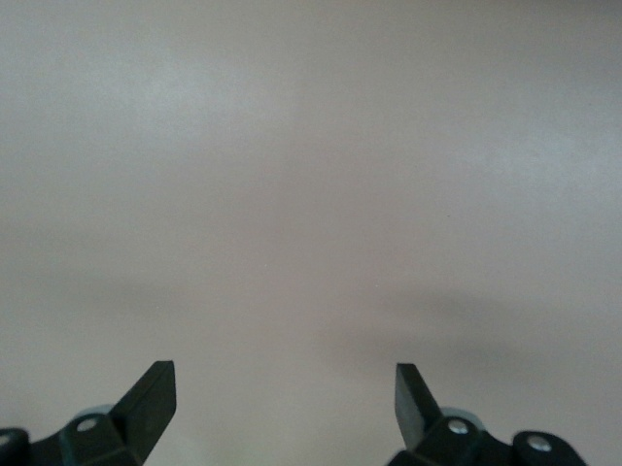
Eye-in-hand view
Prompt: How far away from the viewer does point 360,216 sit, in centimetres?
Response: Approx. 51.6 cm

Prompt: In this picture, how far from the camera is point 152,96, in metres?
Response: Approx. 0.500 m

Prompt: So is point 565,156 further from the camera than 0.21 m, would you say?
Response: Yes

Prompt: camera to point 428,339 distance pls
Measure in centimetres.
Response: Approx. 53.9 cm

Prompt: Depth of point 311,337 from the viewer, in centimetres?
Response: Approx. 54.5 cm

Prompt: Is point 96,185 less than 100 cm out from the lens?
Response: Yes

